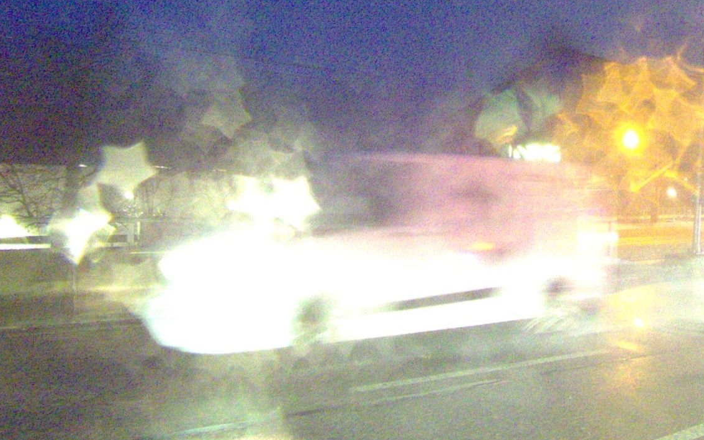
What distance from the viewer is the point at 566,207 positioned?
6.80 metres

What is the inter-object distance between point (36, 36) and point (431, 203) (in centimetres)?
2696

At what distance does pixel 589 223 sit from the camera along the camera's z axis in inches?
273

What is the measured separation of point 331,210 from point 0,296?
13.2ft

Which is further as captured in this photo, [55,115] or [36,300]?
[55,115]

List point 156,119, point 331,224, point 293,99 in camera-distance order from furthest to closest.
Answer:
point 156,119 → point 293,99 → point 331,224

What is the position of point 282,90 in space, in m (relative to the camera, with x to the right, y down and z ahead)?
(-3.41, -6.17, 30.31)

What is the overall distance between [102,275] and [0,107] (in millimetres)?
21524

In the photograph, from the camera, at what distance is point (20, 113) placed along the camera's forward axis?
31.3 m

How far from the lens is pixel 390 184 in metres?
5.82

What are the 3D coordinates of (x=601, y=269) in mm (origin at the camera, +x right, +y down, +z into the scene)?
(2885, 545, 7020)

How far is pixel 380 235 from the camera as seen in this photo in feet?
18.6

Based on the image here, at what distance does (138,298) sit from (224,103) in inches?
905

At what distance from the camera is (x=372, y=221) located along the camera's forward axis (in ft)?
18.6

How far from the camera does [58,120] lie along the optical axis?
105 feet

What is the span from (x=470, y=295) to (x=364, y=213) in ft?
4.46

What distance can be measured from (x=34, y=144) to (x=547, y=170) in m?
25.9

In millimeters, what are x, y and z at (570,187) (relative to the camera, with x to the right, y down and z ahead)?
(2476, -352, 6853)

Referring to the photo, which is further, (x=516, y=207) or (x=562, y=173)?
(x=562, y=173)

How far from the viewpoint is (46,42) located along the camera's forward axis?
96.6ft

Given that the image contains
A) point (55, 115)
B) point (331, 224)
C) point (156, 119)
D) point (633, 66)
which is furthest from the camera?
point (156, 119)

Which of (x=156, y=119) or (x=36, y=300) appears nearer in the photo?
(x=36, y=300)

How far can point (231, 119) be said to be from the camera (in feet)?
97.1
